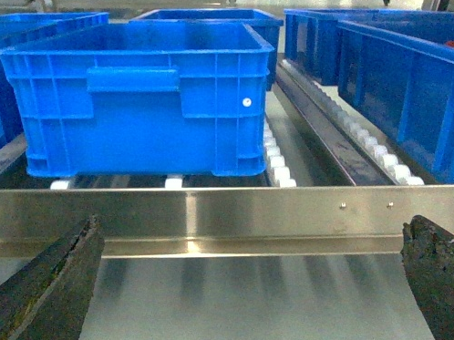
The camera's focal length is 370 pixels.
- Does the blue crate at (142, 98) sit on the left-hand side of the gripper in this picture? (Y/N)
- Y
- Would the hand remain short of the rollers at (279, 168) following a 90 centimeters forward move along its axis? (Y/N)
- N
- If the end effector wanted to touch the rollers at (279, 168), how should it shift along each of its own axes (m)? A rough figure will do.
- It's 0.08 meters right, 0.21 meters down and 0.36 meters forward.
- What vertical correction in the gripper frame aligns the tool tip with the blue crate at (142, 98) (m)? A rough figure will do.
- Go 0.10 meters down.
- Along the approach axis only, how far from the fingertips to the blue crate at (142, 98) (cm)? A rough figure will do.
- Roughly 32 centimeters.
